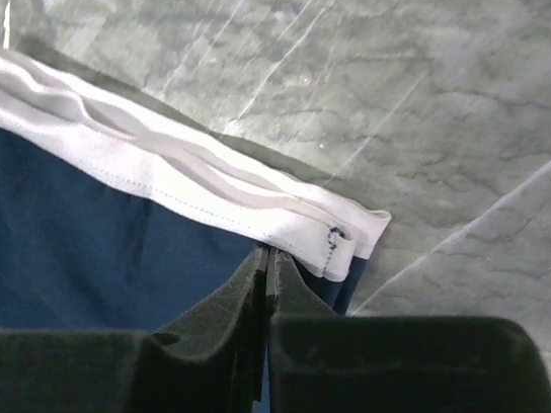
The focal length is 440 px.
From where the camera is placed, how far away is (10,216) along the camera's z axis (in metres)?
0.165

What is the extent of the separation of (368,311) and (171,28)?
0.112m

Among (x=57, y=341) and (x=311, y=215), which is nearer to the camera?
(x=57, y=341)

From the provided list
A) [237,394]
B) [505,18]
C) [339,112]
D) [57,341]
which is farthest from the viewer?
[339,112]

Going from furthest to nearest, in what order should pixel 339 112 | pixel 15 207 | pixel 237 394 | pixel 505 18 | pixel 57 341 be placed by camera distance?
pixel 15 207 > pixel 339 112 > pixel 505 18 > pixel 237 394 > pixel 57 341

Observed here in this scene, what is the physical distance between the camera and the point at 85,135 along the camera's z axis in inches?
5.54

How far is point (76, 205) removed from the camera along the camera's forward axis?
0.157m

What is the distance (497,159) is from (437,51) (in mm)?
35

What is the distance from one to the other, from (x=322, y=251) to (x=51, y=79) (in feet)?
0.335

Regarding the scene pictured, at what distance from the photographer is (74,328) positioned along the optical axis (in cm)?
18.3

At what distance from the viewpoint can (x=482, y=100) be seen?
117mm

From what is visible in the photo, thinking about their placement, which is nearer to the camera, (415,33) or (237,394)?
(237,394)

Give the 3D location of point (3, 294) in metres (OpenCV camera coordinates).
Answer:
(-0.112, 0.036, 0.184)

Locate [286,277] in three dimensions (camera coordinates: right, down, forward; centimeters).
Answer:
(0.3, 1.8, 11.4)

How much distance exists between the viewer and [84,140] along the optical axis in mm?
141

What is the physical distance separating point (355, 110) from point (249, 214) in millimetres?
45

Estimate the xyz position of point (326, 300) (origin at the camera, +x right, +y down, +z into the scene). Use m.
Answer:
(0.017, 0.031, 0.146)

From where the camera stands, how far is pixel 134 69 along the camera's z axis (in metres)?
0.141

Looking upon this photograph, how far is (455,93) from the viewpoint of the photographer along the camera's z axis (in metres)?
0.118

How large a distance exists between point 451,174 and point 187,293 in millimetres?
98

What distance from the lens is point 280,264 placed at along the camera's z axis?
12.8 centimetres

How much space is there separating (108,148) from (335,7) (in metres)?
0.081

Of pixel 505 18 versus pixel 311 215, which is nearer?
pixel 505 18
